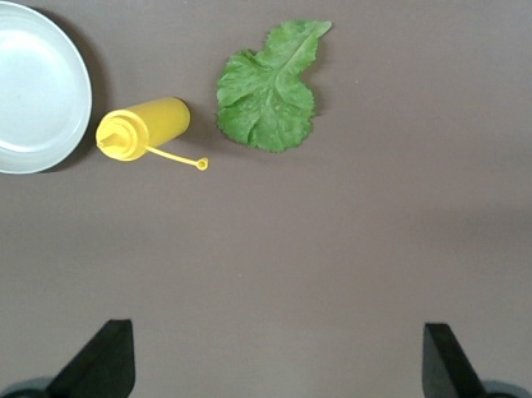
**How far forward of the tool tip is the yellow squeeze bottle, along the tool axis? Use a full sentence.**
In the gripper's forward direction, the gap from the tips to the yellow squeeze bottle measures 28.5cm.

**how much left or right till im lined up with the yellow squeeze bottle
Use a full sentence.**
The left/right displacement of the yellow squeeze bottle relative to the tool tip is 15.0cm left.

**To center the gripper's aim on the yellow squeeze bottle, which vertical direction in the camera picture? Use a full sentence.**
In the camera picture, the jaws need to travel toward the yellow squeeze bottle by going up.

